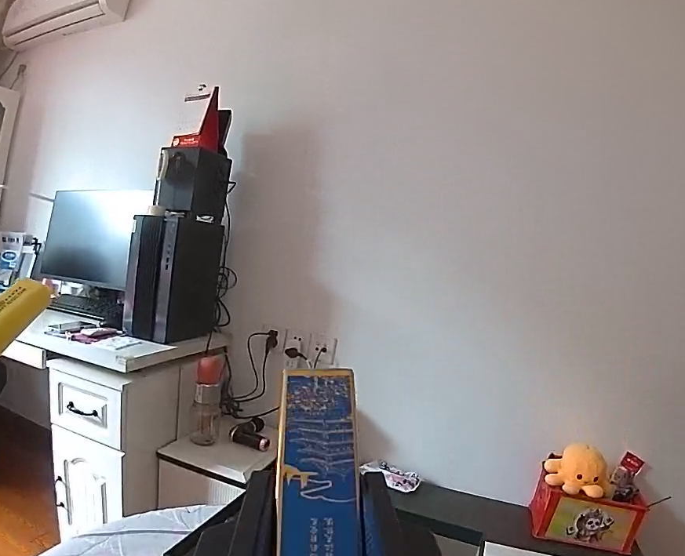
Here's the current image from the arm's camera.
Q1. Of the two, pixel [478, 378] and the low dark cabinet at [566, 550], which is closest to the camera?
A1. The low dark cabinet at [566, 550]

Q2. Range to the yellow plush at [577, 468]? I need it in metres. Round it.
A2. 1.1 m

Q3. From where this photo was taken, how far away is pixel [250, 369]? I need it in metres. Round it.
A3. 1.6 m

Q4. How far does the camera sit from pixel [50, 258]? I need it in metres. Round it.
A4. 1.7 m

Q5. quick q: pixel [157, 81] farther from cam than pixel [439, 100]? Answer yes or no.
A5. Yes

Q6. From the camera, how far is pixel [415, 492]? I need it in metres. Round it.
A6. 1.3 m

